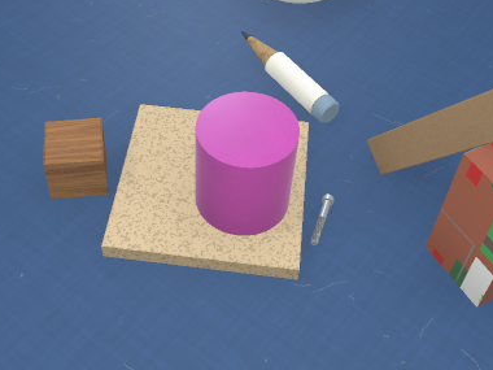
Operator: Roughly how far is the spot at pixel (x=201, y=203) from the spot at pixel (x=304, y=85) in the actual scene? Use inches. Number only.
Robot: 4.3
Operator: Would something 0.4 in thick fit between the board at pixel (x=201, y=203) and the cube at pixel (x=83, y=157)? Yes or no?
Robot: No
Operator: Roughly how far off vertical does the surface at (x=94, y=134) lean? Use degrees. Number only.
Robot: 87
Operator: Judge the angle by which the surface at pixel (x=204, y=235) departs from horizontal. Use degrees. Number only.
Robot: 0
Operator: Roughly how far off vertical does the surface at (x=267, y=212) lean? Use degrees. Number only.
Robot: 0
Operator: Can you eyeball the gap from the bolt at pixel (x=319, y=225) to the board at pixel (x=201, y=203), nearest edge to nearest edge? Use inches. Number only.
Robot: 0.2
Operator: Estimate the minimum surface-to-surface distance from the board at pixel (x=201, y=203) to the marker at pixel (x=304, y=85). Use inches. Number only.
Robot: 0.3
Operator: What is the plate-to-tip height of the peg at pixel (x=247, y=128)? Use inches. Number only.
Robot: 2.1
